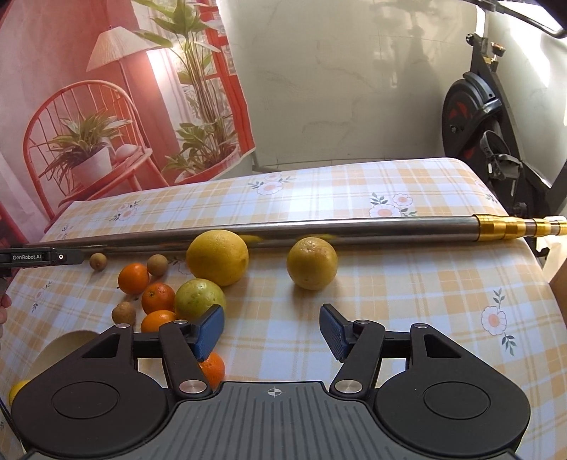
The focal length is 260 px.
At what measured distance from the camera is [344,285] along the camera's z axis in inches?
9.46

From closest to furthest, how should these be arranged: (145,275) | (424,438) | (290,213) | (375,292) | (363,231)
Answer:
(424,438) < (375,292) < (363,231) < (145,275) < (290,213)

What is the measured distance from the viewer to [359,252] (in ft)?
0.86

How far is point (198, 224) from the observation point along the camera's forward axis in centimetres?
35.9

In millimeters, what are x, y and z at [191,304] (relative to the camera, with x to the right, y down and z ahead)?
(-68, 48, 215)

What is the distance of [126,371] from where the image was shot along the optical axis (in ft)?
0.19

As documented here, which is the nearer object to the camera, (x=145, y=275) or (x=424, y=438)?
(x=424, y=438)

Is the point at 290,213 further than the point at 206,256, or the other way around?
the point at 290,213

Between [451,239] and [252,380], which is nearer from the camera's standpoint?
[252,380]

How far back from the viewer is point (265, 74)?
1064mm

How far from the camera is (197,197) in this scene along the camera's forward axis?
416 millimetres

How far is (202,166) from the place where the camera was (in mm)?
1026

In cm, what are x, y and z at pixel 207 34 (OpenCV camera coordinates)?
(-25.2, -84.6, 77.7)

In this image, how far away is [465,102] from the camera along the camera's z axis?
0.71m

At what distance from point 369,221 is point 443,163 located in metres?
0.24

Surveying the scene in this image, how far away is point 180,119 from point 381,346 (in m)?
1.02

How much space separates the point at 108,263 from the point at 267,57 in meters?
1.15

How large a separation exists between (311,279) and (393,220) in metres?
0.11

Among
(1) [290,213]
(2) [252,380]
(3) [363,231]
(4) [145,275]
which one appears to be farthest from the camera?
(1) [290,213]

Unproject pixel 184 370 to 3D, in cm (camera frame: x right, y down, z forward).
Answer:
(-2.4, 3.4, 6.4)

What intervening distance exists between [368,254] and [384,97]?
46.55 inches

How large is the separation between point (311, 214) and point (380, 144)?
1.17 metres

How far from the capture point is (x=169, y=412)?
49 millimetres
